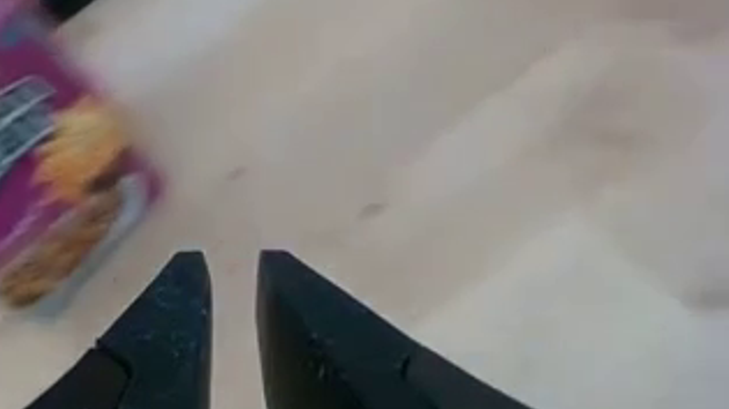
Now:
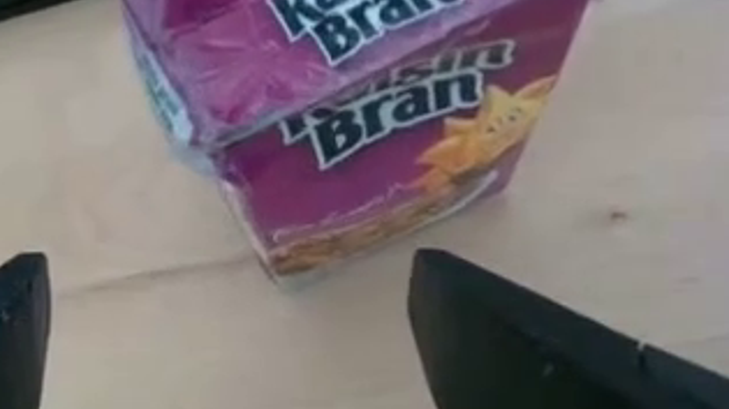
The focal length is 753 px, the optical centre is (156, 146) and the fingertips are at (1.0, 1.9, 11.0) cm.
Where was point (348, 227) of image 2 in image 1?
[30, 248]
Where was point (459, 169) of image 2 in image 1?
[85, 178]
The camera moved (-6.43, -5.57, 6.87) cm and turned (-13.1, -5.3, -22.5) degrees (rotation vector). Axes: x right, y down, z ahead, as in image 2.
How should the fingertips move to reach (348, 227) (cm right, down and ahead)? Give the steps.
Match in image 1: (30, 248)
Lens distortion: small
Without the rotation = (30, 248) rotated by (13.1, 5.3, 22.5) degrees = (103, 37)
Shift in x = 103 - 348 = -245 px
Pixels from centre = 103 - 156 = -53 px
Depth = (focal length * move right - pixels from centre * move ahead) / shift = (753 * (-6.43) - (-53) * 6.87) / (-245) = (-4841.79 - (-364.11)) / (-245) = -4477.68 / (-245) = 18.3 cm
Right of the camera = (x - centre x) * depth / focal length = (348 - 156) * 18.3 / 753 = 4.7 cm
Down from the camera = (y - centre y) * depth / focal length = (227 - 146) * 18.3 / 753 = 2.0 cm
From the fingertips = (right, down, depth) - fingertips = (4.7, 2.0, 18.3) - (1.0, 1.9, 11.0) = (3.7, 0.1, 7.3) cm
If I closed now, would that point be between the fingertips? no
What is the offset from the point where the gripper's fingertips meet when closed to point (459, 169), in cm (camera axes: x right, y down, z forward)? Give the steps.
Match in image 1: (85, 178)
Lens distortion: small
Without the rotation = (85, 178) rotated by (13.1, 5.3, 22.5) degrees = (180, -8)
Shift in x = 180 - 459 = -279 px
Pixels from centre = 180 - 156 = 24 px
Depth = (focal length * move right - pixels from centre * move ahead) / shift = (753 * (-6.43) - 24 * 6.87) / (-279) = (-4841.79 - 164.88) / (-279) = -5006.67 / (-279) = 17.9 cm
Right of the camera = (x - centre x) * depth / focal length = (459 - 156) * 17.9 / 753 = 7.2 cm
Down from the camera = (y - centre y) * depth / focal length = (169 - 146) * 17.9 / 753 = 0.5 cm
From the fingertips = (right, down, depth) - fingertips = (7.2, 0.5, 17.9) - (1.0, 1.9, 11.0) = (6.2, -1.4, 6.9) cm
If I closed now, would that point be between the fingertips? no
